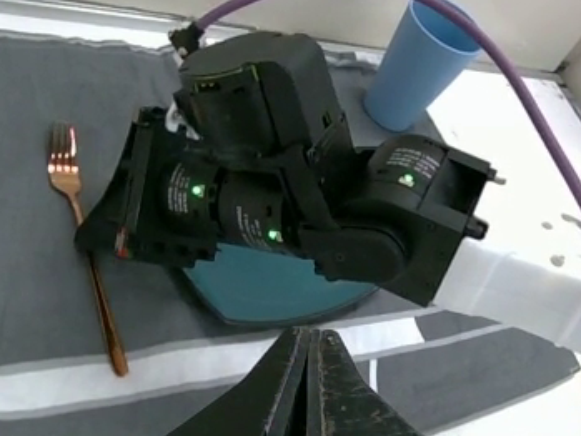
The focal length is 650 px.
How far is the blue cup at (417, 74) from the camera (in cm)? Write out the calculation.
Physical size ≈ 6.8 cm
Endpoints: (386, 53), (441, 90)
Apparent size = √((441 − 386)² + (90 − 53)²) = 66 px
Depth = focal length × physical size / apparent size = 650 × 6.8 / 66 = 67.0 cm
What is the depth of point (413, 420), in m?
0.523
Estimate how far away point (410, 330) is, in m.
0.571
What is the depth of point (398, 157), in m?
0.328
